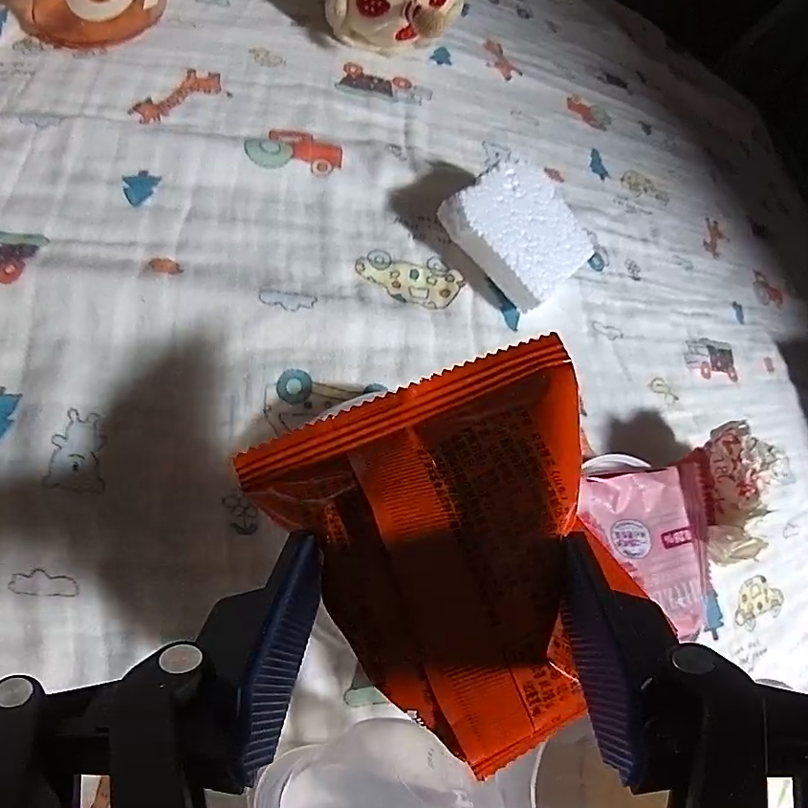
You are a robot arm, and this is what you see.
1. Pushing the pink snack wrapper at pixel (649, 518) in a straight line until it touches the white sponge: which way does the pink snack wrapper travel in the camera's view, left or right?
Left
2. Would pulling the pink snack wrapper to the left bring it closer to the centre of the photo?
Yes
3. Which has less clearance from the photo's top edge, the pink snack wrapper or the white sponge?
The white sponge
